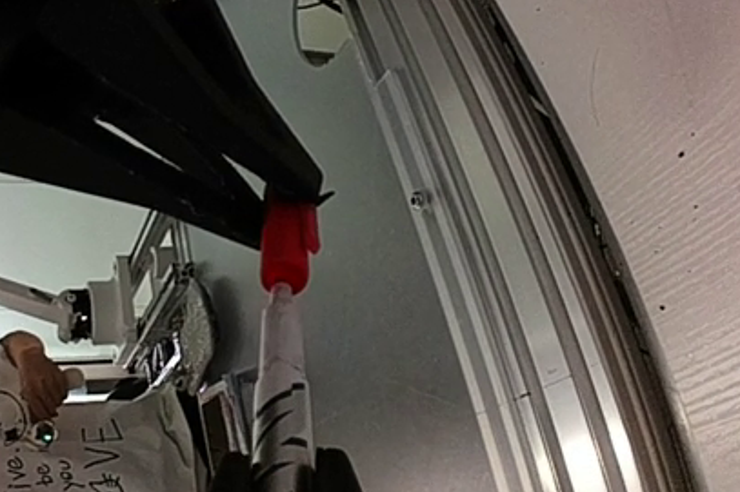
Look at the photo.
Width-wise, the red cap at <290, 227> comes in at 0.014 m.
